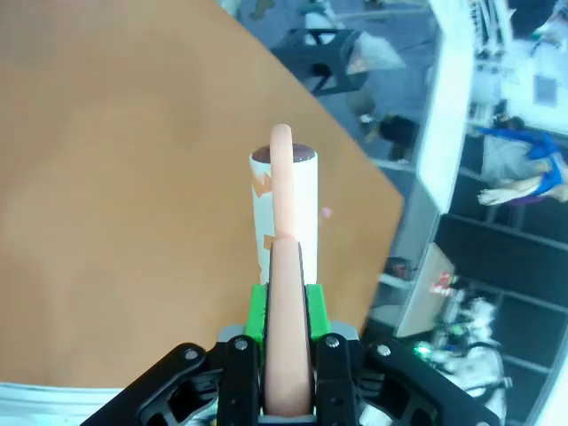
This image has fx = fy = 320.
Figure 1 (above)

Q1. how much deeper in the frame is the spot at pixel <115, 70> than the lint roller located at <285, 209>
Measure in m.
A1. ~0.152 metres

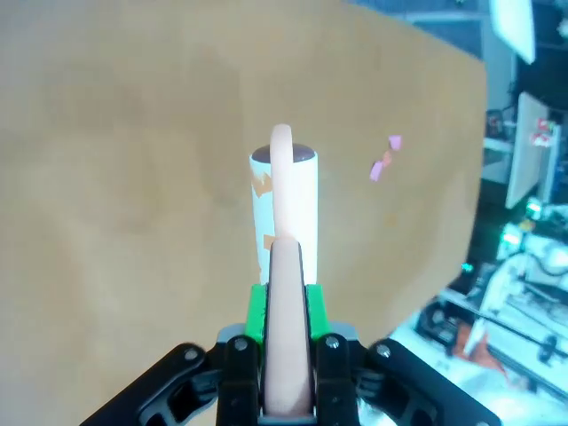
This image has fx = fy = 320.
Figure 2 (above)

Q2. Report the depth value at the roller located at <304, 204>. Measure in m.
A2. ~0.191 metres

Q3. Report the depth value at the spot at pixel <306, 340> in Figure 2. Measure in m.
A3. ~0.117 metres

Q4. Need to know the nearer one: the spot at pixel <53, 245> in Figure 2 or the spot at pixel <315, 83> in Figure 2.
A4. the spot at pixel <53, 245> in Figure 2

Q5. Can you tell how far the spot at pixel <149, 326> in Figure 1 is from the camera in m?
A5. ~0.435 metres

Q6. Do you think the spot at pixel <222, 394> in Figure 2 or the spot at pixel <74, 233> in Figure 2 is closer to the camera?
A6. the spot at pixel <222, 394> in Figure 2

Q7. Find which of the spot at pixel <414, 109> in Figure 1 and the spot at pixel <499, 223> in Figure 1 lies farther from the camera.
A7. the spot at pixel <499, 223> in Figure 1

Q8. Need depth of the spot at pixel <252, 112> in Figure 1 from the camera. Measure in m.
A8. ~0.496 metres

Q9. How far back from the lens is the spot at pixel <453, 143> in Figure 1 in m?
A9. ~1.362 metres

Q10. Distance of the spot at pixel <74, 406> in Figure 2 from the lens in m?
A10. ~0.251 metres

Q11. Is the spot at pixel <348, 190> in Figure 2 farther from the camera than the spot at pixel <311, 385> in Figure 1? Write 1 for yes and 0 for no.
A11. 1

